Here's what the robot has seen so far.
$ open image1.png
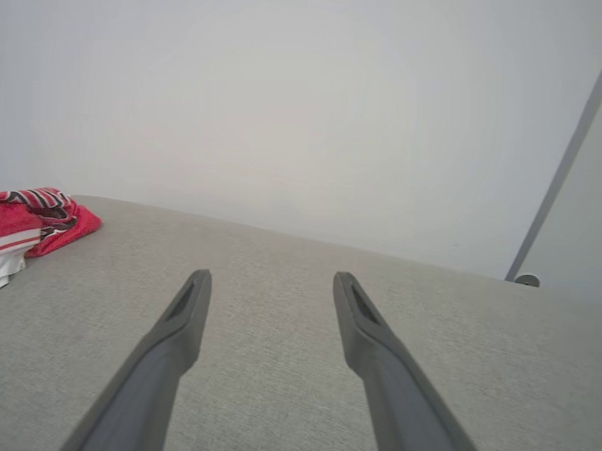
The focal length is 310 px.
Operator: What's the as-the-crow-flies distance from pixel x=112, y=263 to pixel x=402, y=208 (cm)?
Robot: Approximately 49.3 centimeters
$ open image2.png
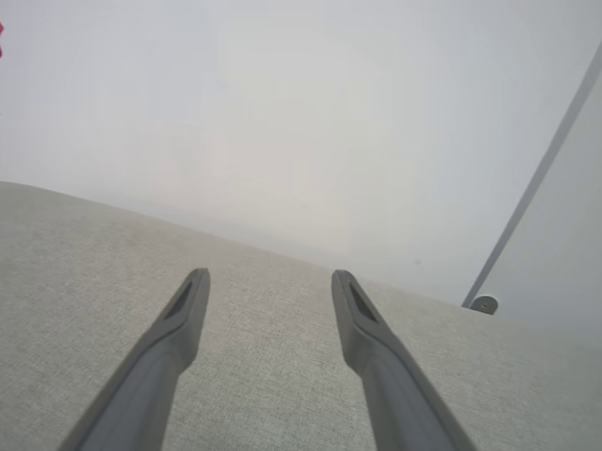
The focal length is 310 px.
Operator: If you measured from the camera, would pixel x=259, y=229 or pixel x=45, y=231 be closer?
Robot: Pixel x=45, y=231
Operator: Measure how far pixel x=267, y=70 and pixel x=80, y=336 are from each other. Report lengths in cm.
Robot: Approximately 43.9 centimeters
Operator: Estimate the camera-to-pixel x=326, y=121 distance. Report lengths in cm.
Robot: Approximately 49.8 centimeters
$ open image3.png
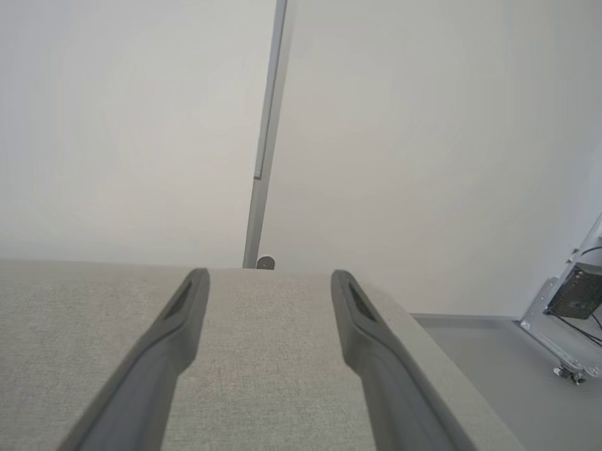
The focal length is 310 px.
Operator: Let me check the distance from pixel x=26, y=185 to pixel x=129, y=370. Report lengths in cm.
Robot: Approximately 61.5 centimeters
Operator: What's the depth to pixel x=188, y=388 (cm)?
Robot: Approximately 24.3 centimeters
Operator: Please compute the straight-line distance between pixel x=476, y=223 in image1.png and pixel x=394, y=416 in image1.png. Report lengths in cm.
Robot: Approximately 59.8 centimeters
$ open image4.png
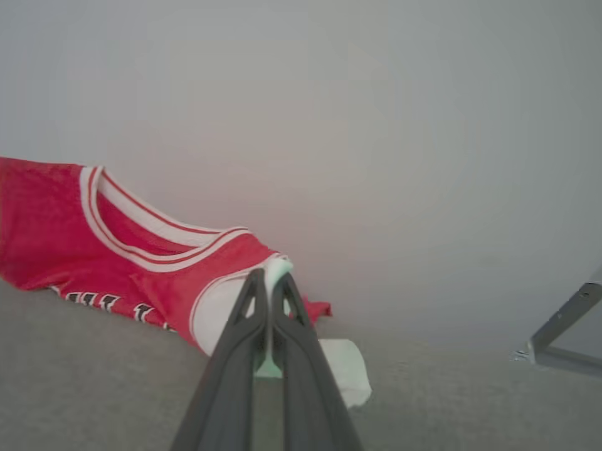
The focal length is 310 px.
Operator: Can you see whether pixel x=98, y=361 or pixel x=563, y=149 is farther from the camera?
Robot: Pixel x=563, y=149
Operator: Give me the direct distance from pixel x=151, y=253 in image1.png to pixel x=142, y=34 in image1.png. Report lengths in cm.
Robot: Approximately 47.2 centimeters
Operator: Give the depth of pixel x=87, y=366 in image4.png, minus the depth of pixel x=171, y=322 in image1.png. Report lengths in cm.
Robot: 12.7 centimeters
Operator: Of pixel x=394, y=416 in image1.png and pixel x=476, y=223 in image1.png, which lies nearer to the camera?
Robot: Pixel x=394, y=416 in image1.png
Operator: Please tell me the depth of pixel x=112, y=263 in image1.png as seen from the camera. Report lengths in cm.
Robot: Approximately 34.1 centimeters
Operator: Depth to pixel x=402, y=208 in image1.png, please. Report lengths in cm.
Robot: Approximately 60.3 centimeters
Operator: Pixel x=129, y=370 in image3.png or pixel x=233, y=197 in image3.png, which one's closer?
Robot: Pixel x=129, y=370 in image3.png
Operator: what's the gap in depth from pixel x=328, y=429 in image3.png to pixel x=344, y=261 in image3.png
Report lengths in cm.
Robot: Approximately 53.8 centimeters
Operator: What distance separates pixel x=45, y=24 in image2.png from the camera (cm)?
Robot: Approximately 50.6 centimeters
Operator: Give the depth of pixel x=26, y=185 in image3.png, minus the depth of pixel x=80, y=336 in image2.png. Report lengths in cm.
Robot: 26.5 centimeters
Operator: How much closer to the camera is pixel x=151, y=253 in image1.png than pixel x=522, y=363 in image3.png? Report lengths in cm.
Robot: 63.1 centimeters
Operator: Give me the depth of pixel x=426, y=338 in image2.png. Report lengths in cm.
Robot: Approximately 30.2 centimeters
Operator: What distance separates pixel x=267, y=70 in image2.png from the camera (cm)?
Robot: Approximately 48.1 centimeters
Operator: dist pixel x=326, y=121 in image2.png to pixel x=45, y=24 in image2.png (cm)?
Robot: Approximately 55.7 centimeters
